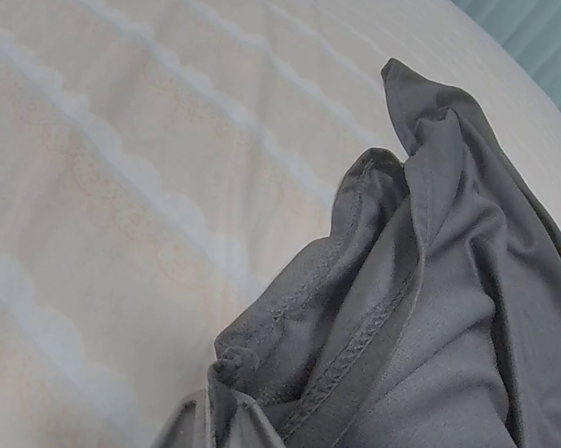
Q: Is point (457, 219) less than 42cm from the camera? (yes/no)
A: yes
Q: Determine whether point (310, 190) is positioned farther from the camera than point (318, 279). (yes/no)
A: yes
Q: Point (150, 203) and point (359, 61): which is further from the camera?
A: point (359, 61)
